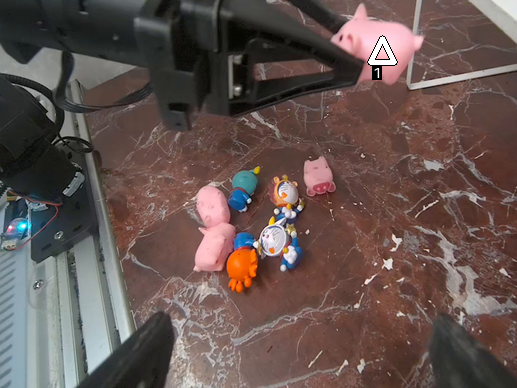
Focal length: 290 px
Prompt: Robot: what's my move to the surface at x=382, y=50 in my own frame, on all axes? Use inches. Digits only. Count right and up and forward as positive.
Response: (+1.9, +2.5, +4.0)

